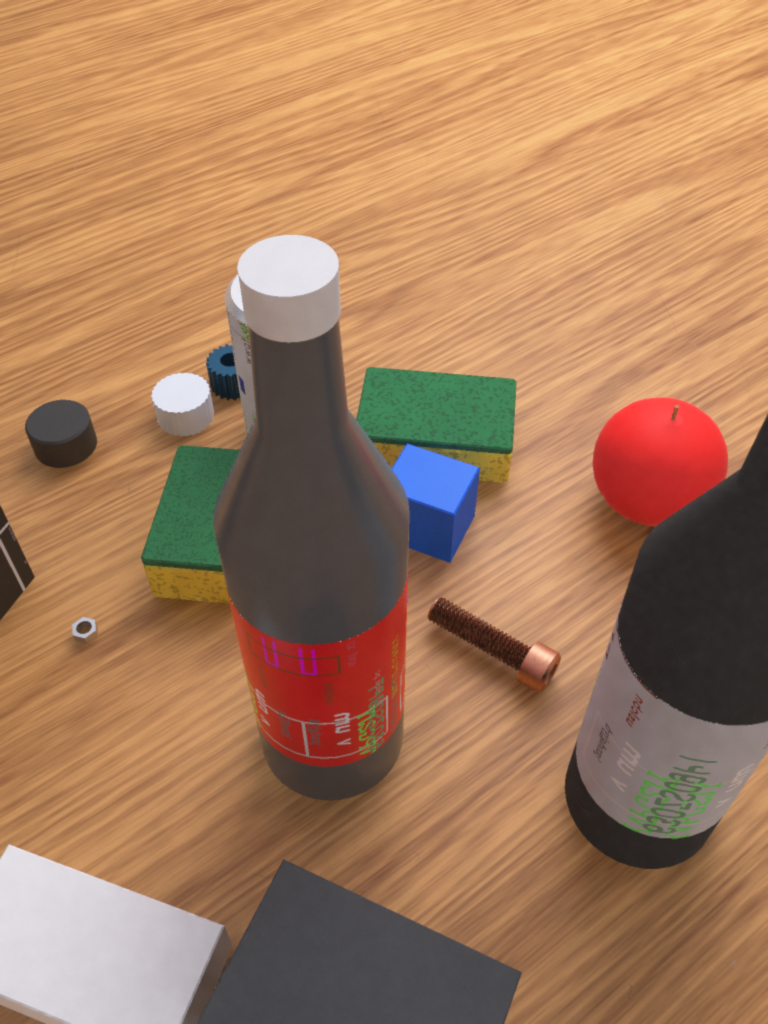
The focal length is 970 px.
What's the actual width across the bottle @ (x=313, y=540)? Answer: 0.073 meters.
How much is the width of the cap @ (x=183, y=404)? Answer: 0.038 meters.
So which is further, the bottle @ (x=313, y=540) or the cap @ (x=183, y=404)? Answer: The cap.
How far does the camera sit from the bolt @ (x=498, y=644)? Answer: 0.533 meters.
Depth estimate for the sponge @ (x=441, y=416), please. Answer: 0.624 meters.
